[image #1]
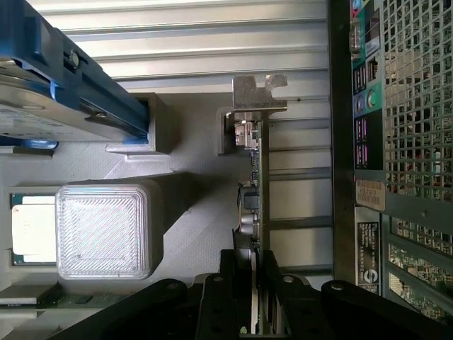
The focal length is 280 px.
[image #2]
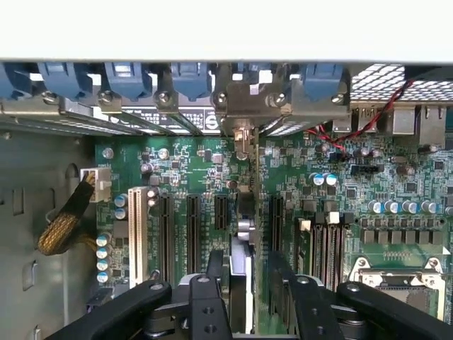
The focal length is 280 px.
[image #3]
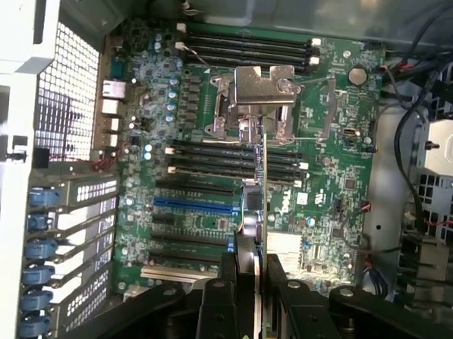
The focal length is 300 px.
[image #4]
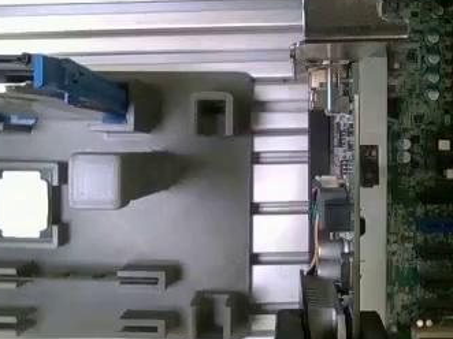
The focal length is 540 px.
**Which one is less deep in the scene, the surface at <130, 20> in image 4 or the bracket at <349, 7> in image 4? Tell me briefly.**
The bracket at <349, 7> in image 4, it seems.

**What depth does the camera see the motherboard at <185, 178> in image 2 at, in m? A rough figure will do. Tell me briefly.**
Roughly 0.21 m.

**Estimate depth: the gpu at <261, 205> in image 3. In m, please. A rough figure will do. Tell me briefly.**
Roughly 0.15 m.

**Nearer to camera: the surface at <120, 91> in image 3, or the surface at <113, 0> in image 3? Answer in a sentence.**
I'd say the surface at <113, 0> in image 3.

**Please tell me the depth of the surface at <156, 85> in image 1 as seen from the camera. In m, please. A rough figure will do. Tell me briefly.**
0.22 m from the camera.

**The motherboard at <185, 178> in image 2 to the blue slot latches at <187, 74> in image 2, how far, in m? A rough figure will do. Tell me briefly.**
About 0.13 m, straight-line.

